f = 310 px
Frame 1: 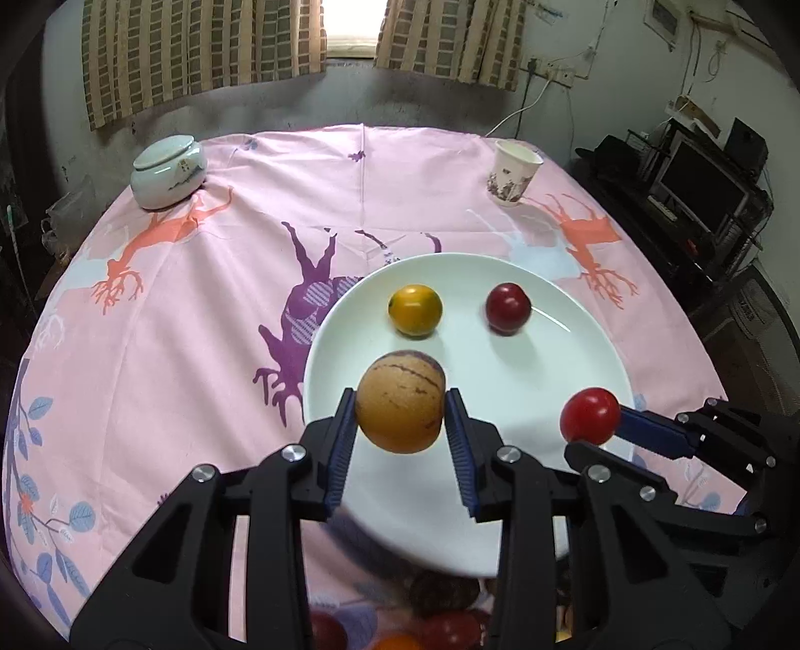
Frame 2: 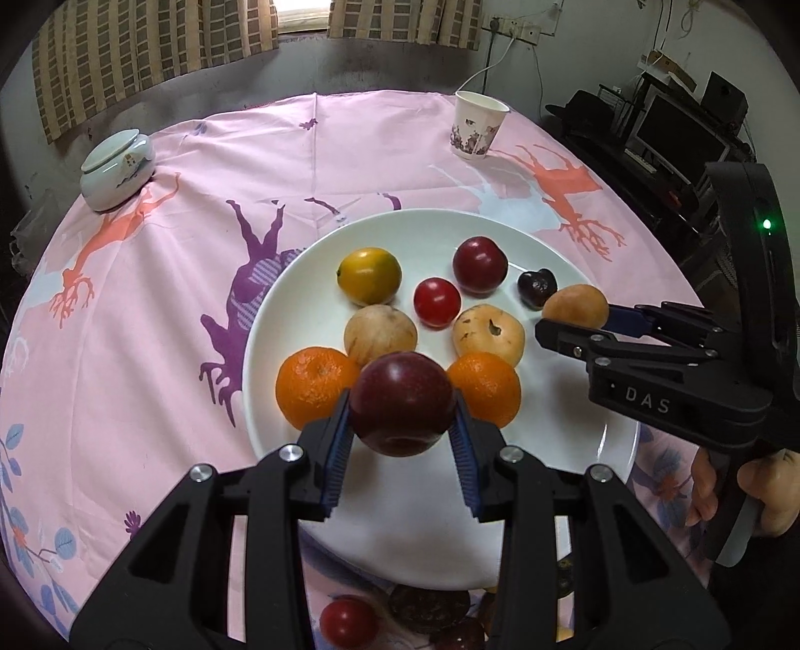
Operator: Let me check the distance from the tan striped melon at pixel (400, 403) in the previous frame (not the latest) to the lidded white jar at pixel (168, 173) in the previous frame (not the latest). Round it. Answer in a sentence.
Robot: That's roughly 18 in.
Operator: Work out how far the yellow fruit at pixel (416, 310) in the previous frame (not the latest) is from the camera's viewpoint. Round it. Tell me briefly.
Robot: Roughly 9 in.
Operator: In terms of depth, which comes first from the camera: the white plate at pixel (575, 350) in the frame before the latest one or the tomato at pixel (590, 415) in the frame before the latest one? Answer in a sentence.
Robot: The tomato is in front.
